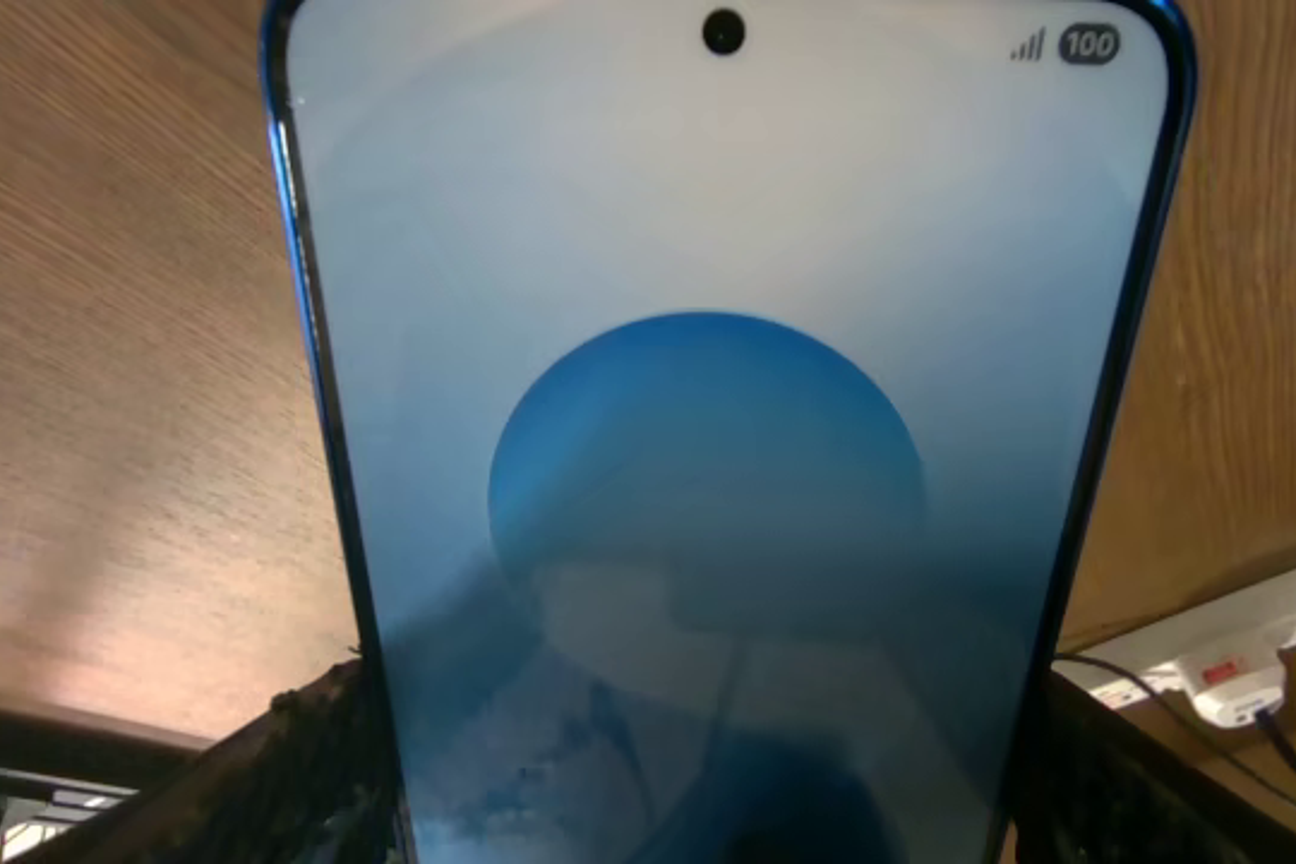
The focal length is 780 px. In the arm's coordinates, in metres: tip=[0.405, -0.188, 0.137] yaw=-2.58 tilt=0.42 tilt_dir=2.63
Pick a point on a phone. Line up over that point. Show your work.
Phone: pixel (726, 241)
Going straight down, the gripper lands at: (711, 709)
Gap right in the picture ~ 0.005 m
Gap up in the picture ~ 0.053 m
Picture right, in the arm's axes = (cos(yaw), sin(yaw)) = (cos(-2.58), sin(-2.58)) = (-0.846, -0.533)
Picture up, in the arm's axes = (-sin(yaw), cos(yaw)) = (0.533, -0.846)
Move = gap right * picture right + gap up * picture up = 0.005 * (-0.846, -0.533) + 0.053 * (0.533, -0.846) = (0.024, -0.048) m
Goal = tip + move = (0.405, -0.188) + (0.024, -0.048) = (0.429, -0.236) m
Length of the move = sqrt(0.024**2 + (-0.048)**2) = 0.054 m
Lined up to begin with (within 0.02 m)? 0.054 >= 0.02, so no
